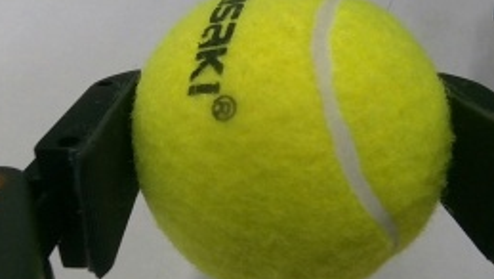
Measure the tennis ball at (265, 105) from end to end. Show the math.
Physical size: about 6.4 cm
Edges: (191, 11), (386, 259)
Size in the image = sqrt((386 - 191)^2 + (259 - 11)^2) = 315 px
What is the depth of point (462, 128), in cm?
9.2
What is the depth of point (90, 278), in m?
0.16
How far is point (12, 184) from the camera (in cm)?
7.2
